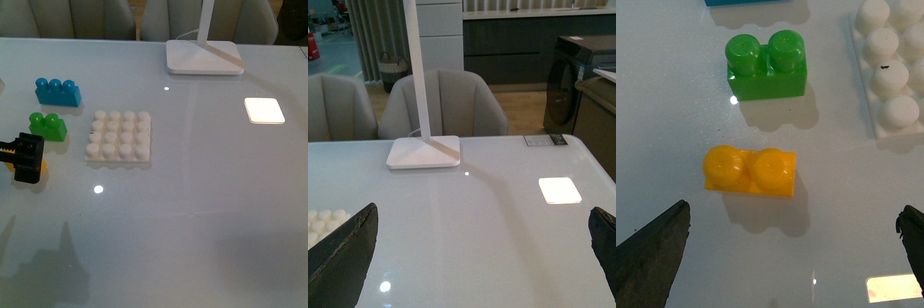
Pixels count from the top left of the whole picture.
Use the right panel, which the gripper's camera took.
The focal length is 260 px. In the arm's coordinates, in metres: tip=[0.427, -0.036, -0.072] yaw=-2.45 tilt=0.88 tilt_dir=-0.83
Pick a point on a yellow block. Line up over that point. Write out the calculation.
Yellow block: at (750, 171)
Going straight down, the gripper lands at: (786, 232)
Error right in the picture ≈ -0.025 m
Error up in the picture ≈ 0.037 m
Picture right, in the arm's axes = (cos(yaw), sin(yaw)) = (cos(-2.45), sin(-2.45)) = (-0.770, -0.638)
Picture up, in the arm's axes = (-sin(yaw), cos(yaw)) = (0.638, -0.770)
Move = error right × picture right + error up × picture up = -0.025 × (-0.770, -0.638) + 0.037 × (0.638, -0.770) = (0.043, -0.013) m
New position = tip + move = (0.427, -0.036) + (0.043, -0.013) = (0.470, -0.049) m
Distance to move = √(0.043² + (-0.013)²) = 0.045 m
Already lined up (within 0.02 m)? 0.045 ≥ 0.02, so no
